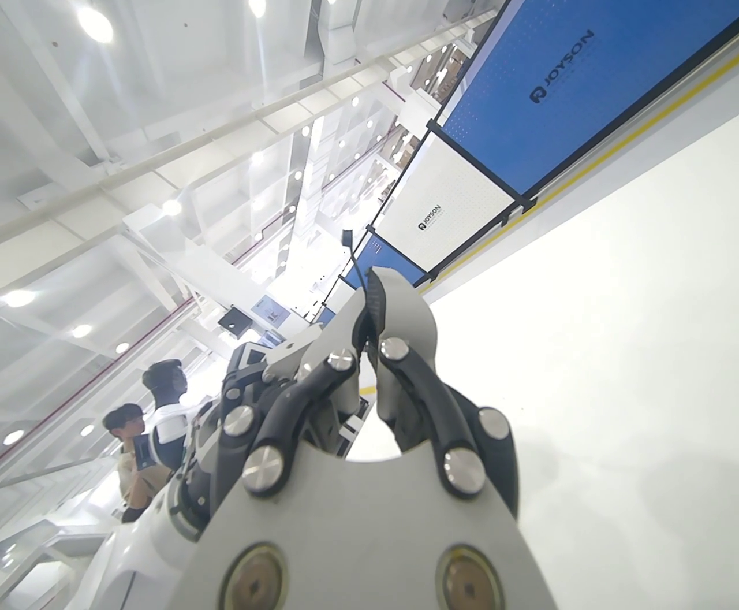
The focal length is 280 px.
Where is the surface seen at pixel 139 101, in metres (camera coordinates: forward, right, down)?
(5.979, -5.534, -4.438)

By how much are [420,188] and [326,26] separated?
9.184 metres

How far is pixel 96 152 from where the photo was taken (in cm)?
582.0

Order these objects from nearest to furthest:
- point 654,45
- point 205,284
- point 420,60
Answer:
point 654,45
point 205,284
point 420,60

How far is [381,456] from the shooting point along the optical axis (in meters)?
0.412

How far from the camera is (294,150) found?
8.869 m

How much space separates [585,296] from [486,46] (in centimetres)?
229.5

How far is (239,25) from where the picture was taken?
6.606m

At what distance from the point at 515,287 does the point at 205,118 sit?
31.394ft

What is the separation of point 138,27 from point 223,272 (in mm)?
5313

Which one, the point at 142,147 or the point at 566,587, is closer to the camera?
the point at 566,587

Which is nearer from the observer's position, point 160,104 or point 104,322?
point 160,104

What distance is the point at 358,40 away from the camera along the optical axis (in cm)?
887.8

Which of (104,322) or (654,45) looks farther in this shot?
(104,322)

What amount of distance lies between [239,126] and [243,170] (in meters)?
1.132

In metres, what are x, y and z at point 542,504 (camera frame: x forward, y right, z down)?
(0.186, 0.120, 0.153)

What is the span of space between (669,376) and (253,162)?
30.997 feet

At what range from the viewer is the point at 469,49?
10.049 m

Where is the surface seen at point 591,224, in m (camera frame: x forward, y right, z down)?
(0.344, 0.287, -0.087)

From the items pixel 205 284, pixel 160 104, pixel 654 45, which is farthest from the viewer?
pixel 160 104

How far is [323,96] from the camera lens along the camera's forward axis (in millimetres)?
8232

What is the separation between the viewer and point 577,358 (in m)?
0.239

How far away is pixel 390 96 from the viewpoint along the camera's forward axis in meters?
9.409
